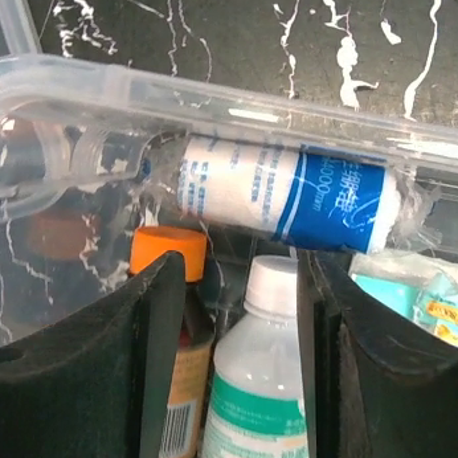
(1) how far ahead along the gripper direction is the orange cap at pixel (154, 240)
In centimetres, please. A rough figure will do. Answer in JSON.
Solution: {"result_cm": 3}
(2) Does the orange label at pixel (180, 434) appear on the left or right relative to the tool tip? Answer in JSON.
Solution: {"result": "left"}
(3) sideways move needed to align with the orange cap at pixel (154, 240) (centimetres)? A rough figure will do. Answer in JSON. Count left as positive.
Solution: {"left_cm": 3}
